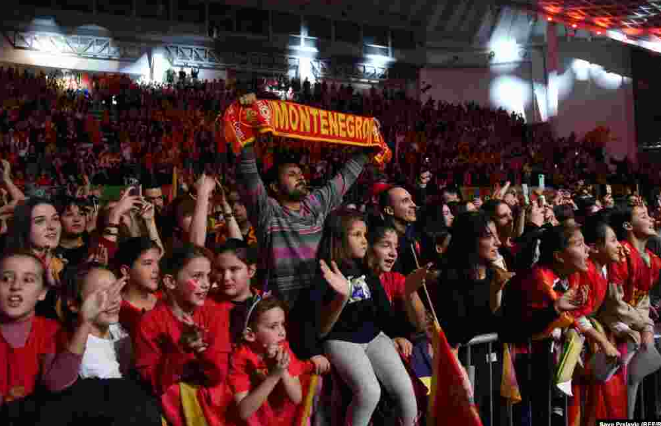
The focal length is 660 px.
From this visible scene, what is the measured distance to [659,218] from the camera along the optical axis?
6.14 m

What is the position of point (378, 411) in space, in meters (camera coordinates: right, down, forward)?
(0.22, 0.93, 3.09)

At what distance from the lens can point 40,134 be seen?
446 inches

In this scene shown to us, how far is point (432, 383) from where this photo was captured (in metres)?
3.11

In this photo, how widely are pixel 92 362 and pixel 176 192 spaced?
10.4 ft

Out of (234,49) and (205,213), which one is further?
(234,49)

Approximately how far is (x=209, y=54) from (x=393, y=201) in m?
18.8

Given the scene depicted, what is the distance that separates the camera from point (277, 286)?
3538 mm

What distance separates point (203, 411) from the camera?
8.57 ft

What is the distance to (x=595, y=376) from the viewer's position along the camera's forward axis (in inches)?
153

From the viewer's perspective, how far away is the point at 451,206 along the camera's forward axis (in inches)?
224

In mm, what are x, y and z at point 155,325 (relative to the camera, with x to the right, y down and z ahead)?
(-707, 457, 2669)

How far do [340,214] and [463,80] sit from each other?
77.1 feet

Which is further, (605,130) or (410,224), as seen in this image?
(605,130)

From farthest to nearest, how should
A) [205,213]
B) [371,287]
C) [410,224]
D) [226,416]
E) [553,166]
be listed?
1. [553,166]
2. [410,224]
3. [205,213]
4. [371,287]
5. [226,416]

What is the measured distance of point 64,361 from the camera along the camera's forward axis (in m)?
2.31

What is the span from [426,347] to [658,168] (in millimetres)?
21900

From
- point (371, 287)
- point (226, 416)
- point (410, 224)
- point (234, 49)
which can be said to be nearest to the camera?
point (226, 416)

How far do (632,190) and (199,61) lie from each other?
1376 centimetres

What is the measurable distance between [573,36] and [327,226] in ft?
79.1

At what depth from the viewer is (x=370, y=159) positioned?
4.54 meters

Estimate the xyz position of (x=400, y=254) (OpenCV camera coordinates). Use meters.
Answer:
(0.44, 0.26, 4.12)

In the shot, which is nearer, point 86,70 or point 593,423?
point 593,423
